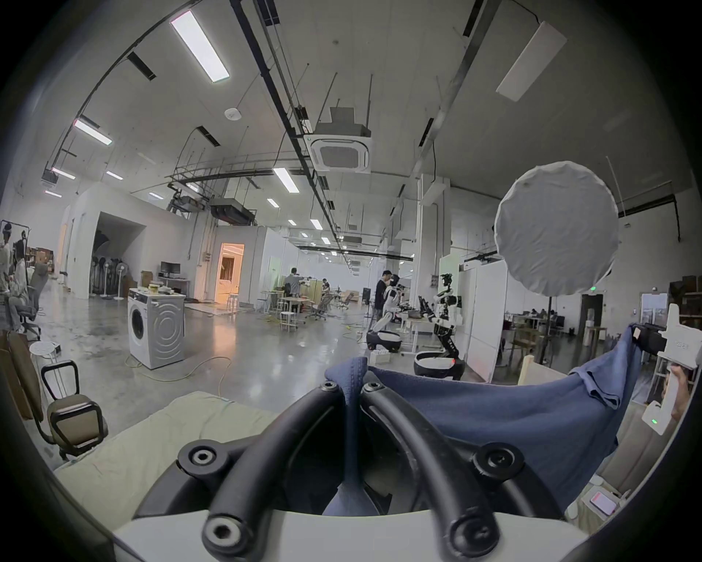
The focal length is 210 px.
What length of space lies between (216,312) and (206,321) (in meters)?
1.184

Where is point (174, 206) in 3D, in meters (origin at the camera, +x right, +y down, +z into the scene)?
(-6.155, -2.637, 5.203)

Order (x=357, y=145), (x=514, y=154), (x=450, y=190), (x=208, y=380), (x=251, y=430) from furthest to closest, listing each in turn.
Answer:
(x=450, y=190), (x=514, y=154), (x=357, y=145), (x=208, y=380), (x=251, y=430)

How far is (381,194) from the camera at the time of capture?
297.89 inches

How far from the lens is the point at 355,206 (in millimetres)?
8230

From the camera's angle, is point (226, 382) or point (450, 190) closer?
point (226, 382)

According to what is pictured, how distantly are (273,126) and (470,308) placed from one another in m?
6.260

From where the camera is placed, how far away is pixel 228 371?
2.133m

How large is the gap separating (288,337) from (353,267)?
13.289ft

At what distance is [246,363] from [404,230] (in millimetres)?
6767

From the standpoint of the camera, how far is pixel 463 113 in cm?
310.1

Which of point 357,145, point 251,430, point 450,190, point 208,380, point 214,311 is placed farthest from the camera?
point 450,190

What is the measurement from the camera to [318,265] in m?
7.652

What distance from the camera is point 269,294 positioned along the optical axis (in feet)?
22.168

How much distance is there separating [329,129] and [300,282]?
4877 mm

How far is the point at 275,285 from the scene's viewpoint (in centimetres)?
756.4

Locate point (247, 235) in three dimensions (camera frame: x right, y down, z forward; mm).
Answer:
(-3744, -1659, 6784)

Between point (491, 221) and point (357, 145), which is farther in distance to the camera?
point (491, 221)

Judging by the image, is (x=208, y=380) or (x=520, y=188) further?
(x=208, y=380)

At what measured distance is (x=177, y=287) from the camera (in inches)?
219.75

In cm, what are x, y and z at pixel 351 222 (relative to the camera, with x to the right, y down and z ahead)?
(0.5, -243.3, 832.0)

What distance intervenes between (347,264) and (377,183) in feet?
10.446

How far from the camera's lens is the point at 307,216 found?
26.018ft
